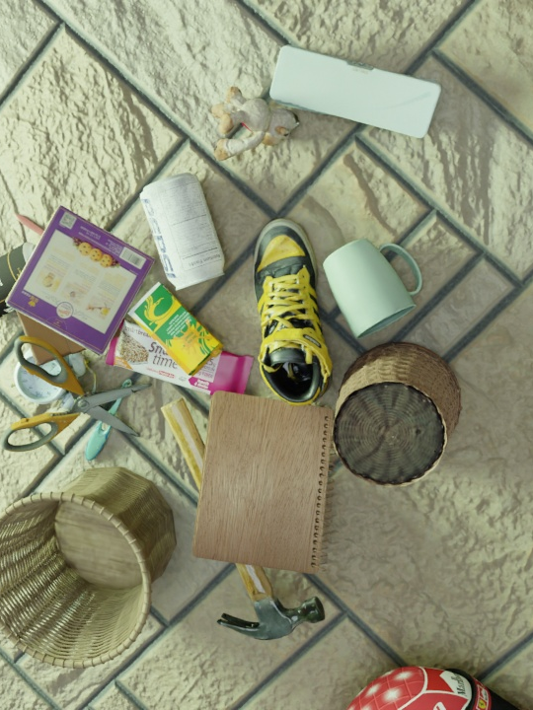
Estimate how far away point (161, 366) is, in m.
1.212
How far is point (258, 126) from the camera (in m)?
1.088
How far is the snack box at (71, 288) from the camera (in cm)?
117.9
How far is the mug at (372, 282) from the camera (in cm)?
111.1
